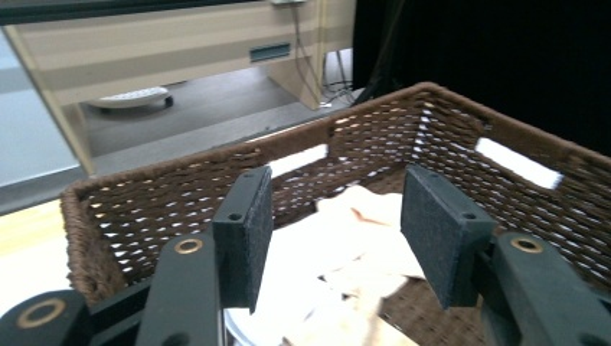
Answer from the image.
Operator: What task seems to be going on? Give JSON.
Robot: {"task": "the gripper seems to be reaching into a container to pick up or place pale items"}
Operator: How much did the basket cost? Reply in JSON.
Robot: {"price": null, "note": "can't tell from the photo"}
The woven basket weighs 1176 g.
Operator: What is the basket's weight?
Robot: The basket weighs 1176 g.
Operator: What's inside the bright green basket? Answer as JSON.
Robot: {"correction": "the basket is brown, not bright green", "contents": "pale, crumpled items"}
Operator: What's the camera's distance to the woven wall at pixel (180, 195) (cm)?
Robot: 27.0 cm
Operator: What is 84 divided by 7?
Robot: 84 divided by 7 is 12.
